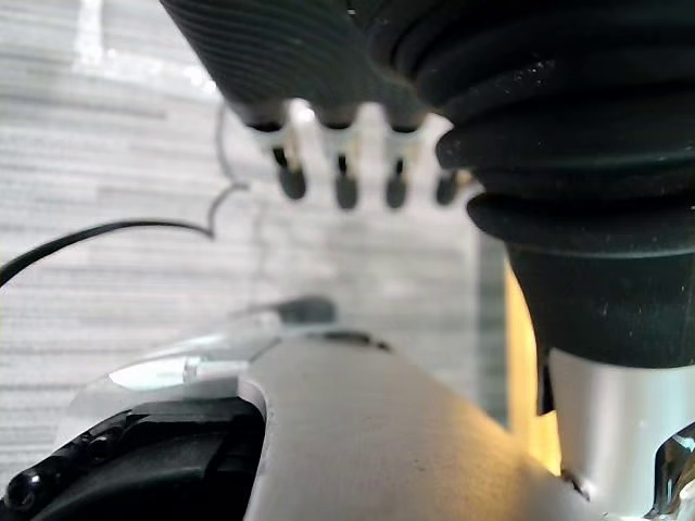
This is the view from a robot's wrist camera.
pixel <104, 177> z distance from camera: 515 mm
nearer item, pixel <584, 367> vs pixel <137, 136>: pixel <584, 367>
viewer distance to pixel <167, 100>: 547 mm
